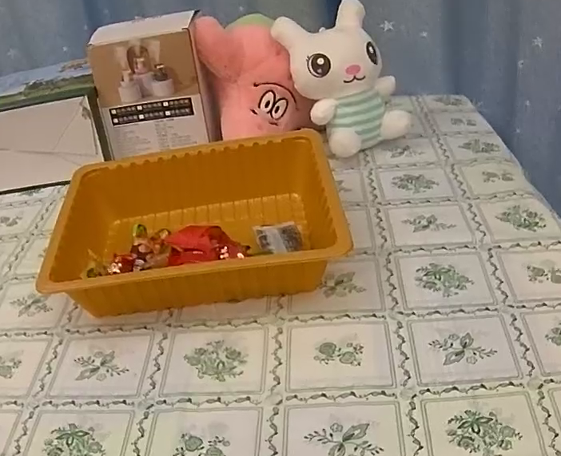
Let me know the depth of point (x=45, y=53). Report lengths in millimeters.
About 1066mm
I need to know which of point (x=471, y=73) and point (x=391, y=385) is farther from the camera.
Point (x=471, y=73)
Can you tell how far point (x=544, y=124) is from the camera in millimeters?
About 943mm
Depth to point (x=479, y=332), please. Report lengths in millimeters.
About 472mm
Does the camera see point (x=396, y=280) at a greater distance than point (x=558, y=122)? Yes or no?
No
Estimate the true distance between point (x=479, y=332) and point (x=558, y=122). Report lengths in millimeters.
About 618mm
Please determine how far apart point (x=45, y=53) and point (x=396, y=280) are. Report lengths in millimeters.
About 859mm
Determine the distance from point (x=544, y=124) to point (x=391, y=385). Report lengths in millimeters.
About 696mm
